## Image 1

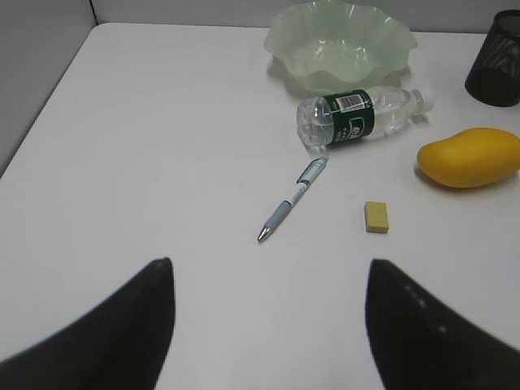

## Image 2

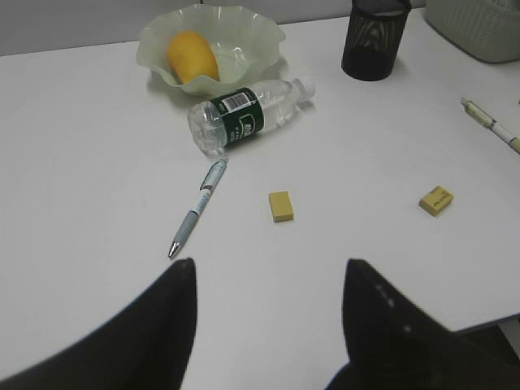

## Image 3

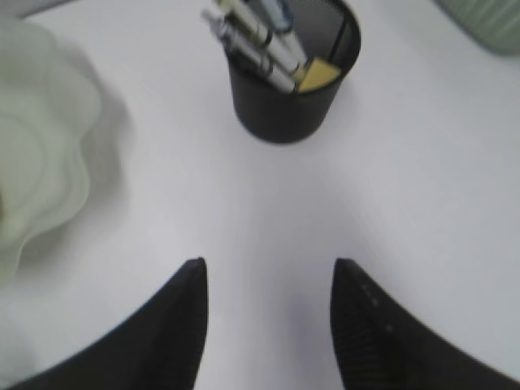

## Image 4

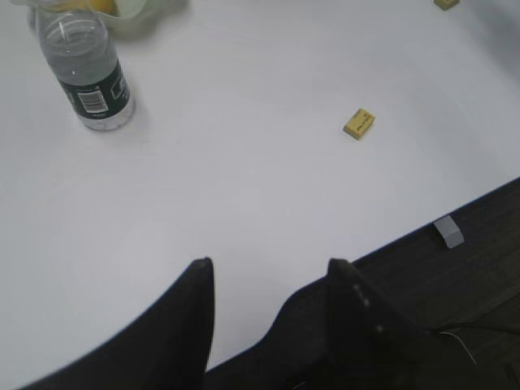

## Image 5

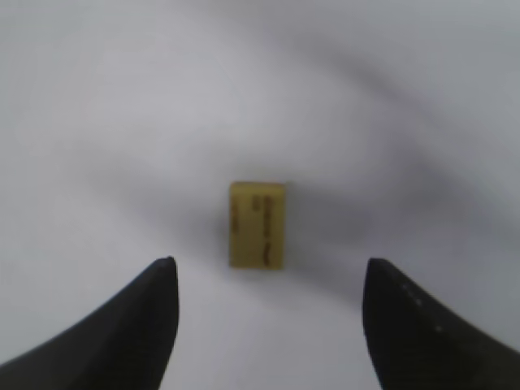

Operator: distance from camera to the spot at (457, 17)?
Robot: ~141 millimetres
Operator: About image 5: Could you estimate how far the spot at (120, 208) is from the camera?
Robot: ~166 millimetres
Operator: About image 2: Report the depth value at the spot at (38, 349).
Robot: ~336 millimetres
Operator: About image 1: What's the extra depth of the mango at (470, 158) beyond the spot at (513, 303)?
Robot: ~56 millimetres
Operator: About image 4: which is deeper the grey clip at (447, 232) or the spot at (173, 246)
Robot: The grey clip at (447, 232)
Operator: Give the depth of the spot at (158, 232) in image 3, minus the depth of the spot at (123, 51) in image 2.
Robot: -344 millimetres
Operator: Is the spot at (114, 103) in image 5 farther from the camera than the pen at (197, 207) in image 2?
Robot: No
